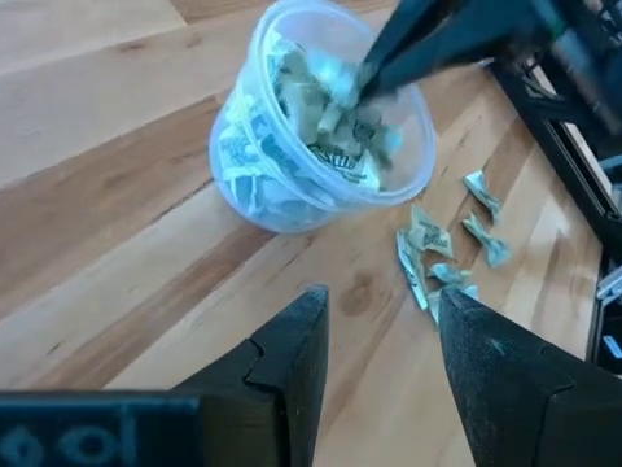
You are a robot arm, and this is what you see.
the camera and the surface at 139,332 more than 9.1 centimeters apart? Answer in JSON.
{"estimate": true}
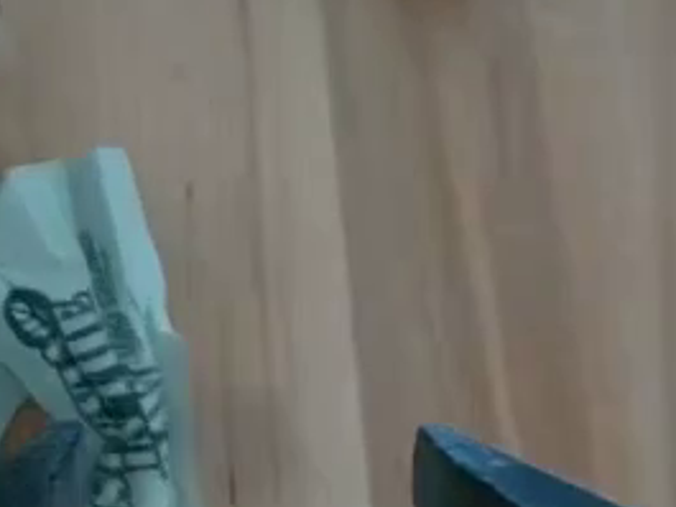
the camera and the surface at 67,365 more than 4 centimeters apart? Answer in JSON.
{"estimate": true}
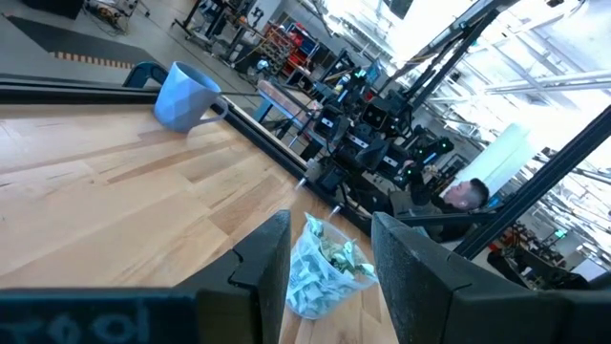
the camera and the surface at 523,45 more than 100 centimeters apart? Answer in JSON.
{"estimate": true}
